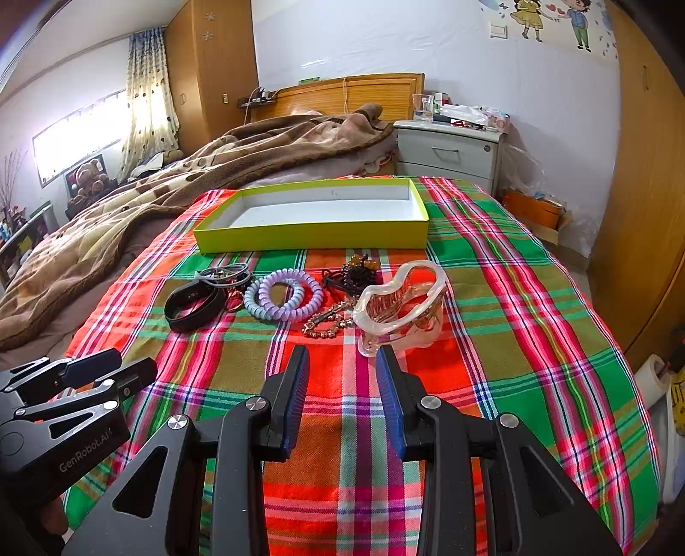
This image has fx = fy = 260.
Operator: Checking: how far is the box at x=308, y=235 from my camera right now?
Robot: Roughly 27.1 centimeters
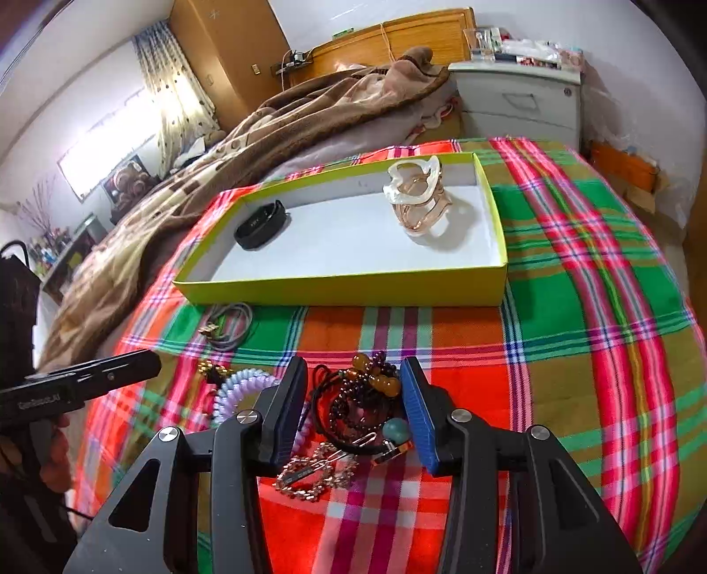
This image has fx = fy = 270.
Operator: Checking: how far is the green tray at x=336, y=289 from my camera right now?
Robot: Roughly 16.3 centimeters
